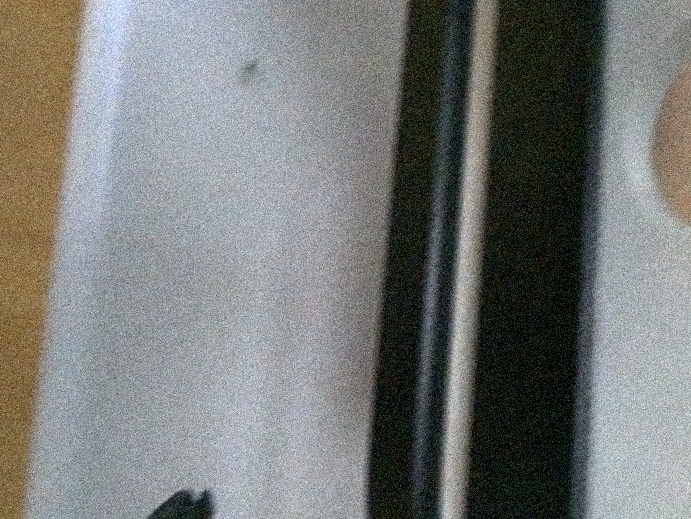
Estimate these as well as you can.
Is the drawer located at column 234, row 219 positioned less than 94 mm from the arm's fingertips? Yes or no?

No.

